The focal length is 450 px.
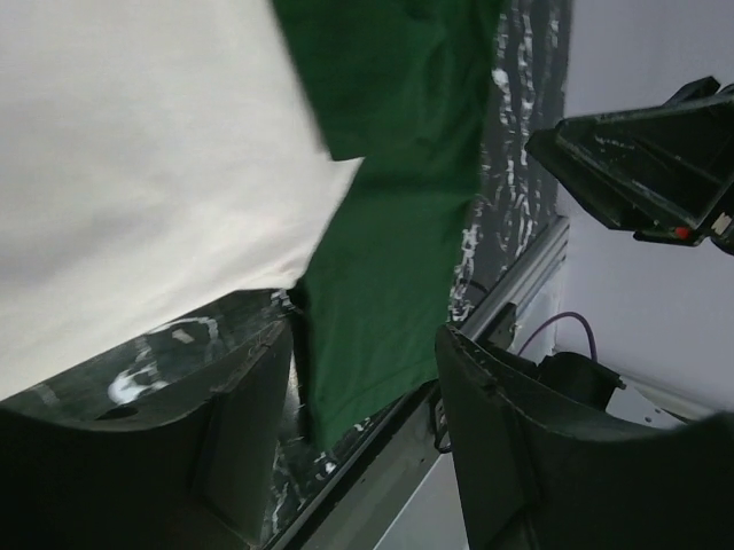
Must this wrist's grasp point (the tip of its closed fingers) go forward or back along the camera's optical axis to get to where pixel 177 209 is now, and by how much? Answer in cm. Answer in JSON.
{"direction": "forward", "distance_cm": 4.8}

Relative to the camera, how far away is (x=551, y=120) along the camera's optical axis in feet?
1.763

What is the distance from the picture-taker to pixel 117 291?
0.612ft

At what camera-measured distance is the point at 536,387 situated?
0.094 meters

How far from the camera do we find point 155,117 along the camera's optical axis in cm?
18.2

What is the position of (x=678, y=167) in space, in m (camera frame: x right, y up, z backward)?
(0.153, 0.055, -0.218)

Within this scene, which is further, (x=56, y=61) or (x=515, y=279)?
(x=515, y=279)

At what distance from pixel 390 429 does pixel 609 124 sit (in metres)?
0.329

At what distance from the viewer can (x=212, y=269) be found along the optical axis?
21.9cm

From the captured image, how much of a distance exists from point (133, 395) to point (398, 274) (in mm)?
212

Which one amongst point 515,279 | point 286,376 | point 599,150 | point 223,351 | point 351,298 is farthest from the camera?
point 515,279

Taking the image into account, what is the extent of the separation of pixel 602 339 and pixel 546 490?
836 mm

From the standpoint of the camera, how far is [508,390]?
92 millimetres

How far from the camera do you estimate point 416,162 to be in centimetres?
33.6

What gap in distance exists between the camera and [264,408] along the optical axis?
11.4 centimetres

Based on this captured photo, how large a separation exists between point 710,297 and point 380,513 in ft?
1.837

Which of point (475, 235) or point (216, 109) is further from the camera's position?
point (475, 235)

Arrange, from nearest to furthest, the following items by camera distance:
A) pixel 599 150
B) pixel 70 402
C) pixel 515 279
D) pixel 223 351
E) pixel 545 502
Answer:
1. pixel 545 502
2. pixel 70 402
3. pixel 599 150
4. pixel 223 351
5. pixel 515 279

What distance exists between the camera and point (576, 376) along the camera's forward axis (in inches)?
18.43

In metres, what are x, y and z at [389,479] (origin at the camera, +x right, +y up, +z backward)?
(0.021, -0.206, -0.458)

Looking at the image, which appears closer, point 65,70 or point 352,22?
point 65,70

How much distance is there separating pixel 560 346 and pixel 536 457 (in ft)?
2.818

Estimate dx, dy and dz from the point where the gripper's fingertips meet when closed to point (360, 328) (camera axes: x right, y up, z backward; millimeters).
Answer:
(-4, -18, -192)

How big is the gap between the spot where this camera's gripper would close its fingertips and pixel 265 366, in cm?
4.3

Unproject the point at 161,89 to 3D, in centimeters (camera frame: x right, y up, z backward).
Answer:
(-8.5, 7.8, -18.1)

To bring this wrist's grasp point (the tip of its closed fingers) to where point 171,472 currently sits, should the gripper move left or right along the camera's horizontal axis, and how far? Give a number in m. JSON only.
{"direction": "left", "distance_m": 0.025}

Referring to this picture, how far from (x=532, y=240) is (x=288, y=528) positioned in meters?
0.457
